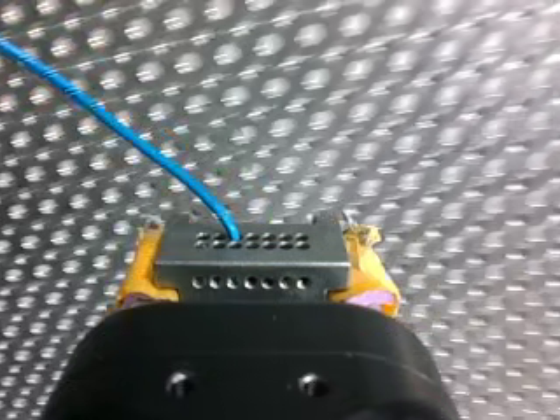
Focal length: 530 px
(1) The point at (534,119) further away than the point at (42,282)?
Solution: no
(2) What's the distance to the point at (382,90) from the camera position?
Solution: approx. 26.1 centimeters
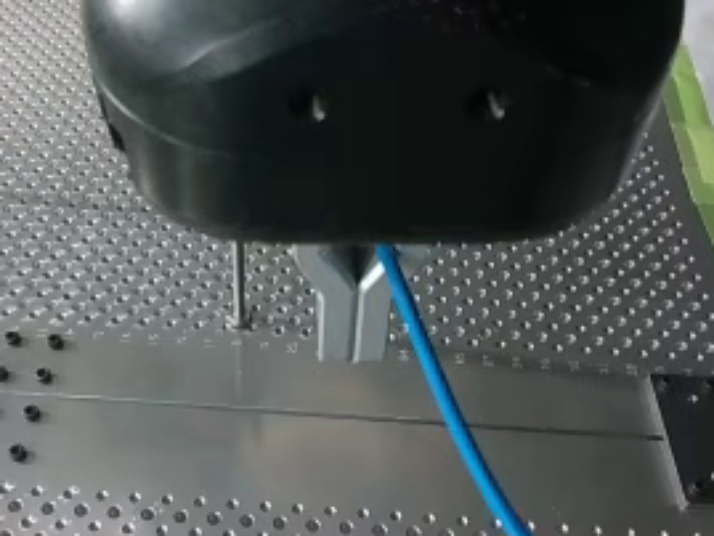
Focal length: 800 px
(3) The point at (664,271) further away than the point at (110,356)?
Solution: yes
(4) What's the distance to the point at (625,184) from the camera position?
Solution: approx. 73.4 centimeters
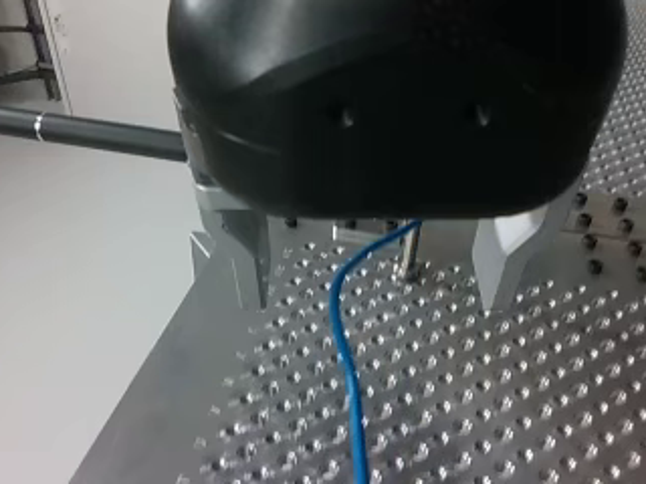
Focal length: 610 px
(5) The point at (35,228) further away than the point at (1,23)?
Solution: no
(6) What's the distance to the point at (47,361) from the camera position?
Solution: approx. 127.2 centimeters
